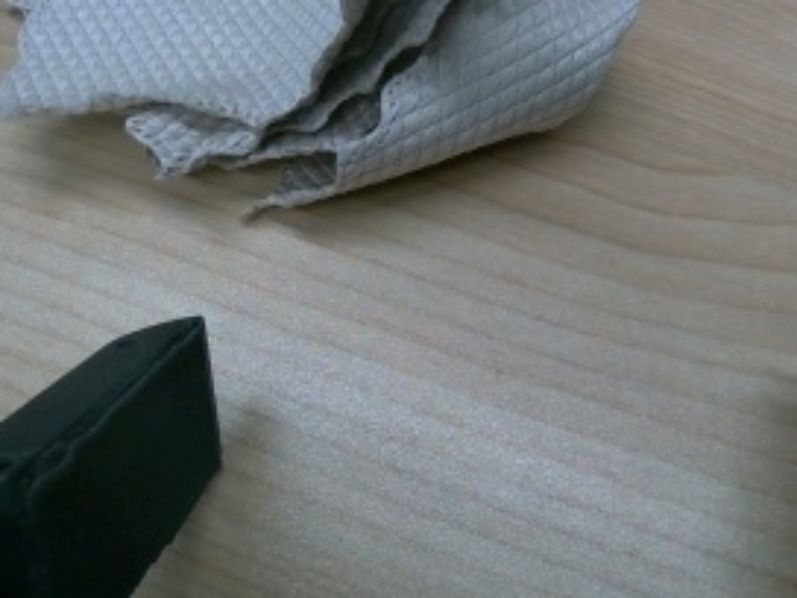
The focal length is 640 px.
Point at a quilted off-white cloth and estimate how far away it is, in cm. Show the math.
Pixel: (347, 60)
Opposite edges: (7, 77), (602, 77)
Size in pixels = 602 - 7 = 595 px
Actual size ≈ 10.6 cm
Distance = focal length × actual size / size in pixels = 640 × 10.6 / 595 = 11.4 cm
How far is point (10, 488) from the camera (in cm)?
5.1
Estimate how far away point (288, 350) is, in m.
0.103
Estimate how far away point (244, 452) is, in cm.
9.6
